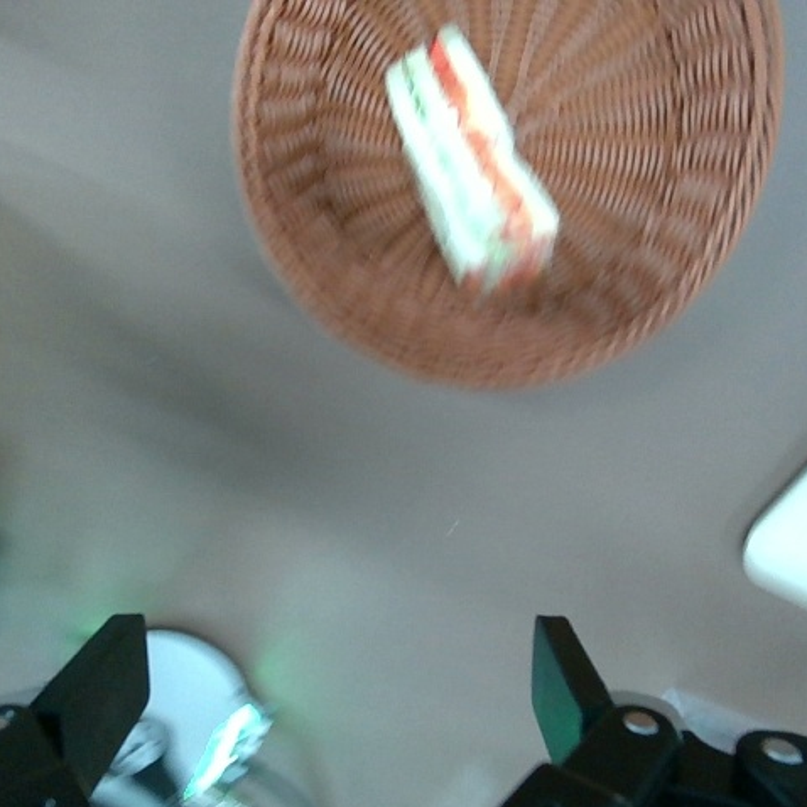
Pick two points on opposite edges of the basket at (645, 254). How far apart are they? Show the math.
Real span ~ 28.9 cm
Edges: (245, 193), (757, 193)
Span in pixels = 757 - 245 = 512 px
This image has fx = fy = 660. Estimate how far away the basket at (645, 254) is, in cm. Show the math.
Depth = focal length * real span / span in pixels = 660 * 28.9 / 512 = 37.3 cm
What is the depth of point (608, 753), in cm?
9.7
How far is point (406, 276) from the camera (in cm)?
44.0
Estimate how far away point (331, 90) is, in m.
0.40
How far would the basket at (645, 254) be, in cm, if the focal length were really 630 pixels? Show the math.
Depth = focal length * real span / span in pixels = 630 * 28.9 / 512 = 35.6 cm
